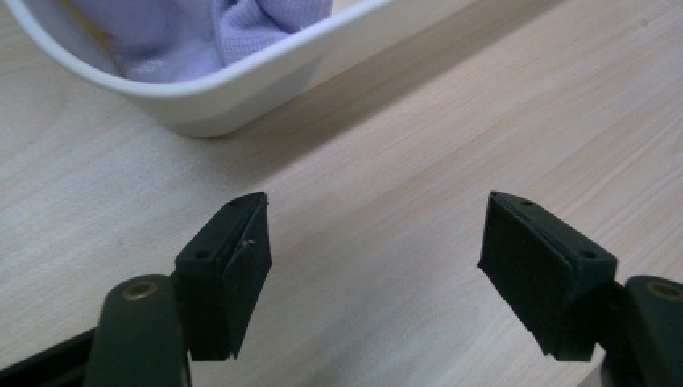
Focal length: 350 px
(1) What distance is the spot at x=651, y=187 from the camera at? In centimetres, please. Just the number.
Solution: 21.4
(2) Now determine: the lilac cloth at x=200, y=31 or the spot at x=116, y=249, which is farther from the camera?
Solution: spot at x=116, y=249
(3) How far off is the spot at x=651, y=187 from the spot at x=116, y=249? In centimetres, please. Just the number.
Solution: 29.1
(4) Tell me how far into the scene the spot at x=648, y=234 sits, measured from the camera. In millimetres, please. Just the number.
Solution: 213
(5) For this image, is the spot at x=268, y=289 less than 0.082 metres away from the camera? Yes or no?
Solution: no
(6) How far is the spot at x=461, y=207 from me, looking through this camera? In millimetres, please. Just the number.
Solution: 177
